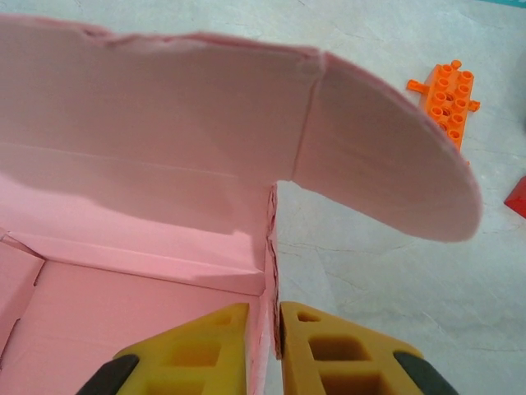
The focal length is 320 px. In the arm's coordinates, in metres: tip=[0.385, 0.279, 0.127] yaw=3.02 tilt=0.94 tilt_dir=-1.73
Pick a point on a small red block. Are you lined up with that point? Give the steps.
Small red block: pixel (515, 201)
Going straight down, the gripper lands at: (255, 343)
Error right in the picture ≈ 0.187 m
Error up in the picture ≈ 0.093 m
Picture right, in the arm's axes = (cos(yaw), sin(yaw)) = (cos(3.02), sin(3.02)) = (-0.993, 0.121)
Picture up, in the arm's axes = (-sin(yaw), cos(yaw)) = (-0.121, -0.993)
Move = error right × picture right + error up × picture up = 0.187 × (-0.993, 0.121) + 0.093 × (-0.121, -0.993) = (-0.197, -0.070) m
New position = tip + move = (0.385, 0.279) + (-0.197, -0.070) = (0.188, 0.209) m
Distance to move = √((-0.197)² + (-0.070)²) = 0.209 m
Lined up (within 0.02 m)? 0.209 ≥ 0.02, so no
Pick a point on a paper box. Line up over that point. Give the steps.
Paper box: pixel (156, 242)
Going straight down, the gripper lands at: (255, 343)
Error right in the picture ≈ -0.047 m
Error up in the picture ≈ 0.040 m
Picture right, in the arm's axes = (cos(yaw), sin(yaw)) = (cos(3.02), sin(3.02)) = (-0.993, 0.121)
Picture up, in the arm's axes = (-sin(yaw), cos(yaw)) = (-0.121, -0.993)
Move = error right × picture right + error up × picture up = -0.047 × (-0.993, 0.121) + 0.040 × (-0.121, -0.993) = (0.042, -0.045) m
New position = tip + move = (0.385, 0.279) + (0.042, -0.045) = (0.427, 0.234) m
Distance to move = √(0.042² + (-0.045)²) = 0.062 m
Lined up already (within 0.02 m)? 0.062 ≥ 0.02, so no
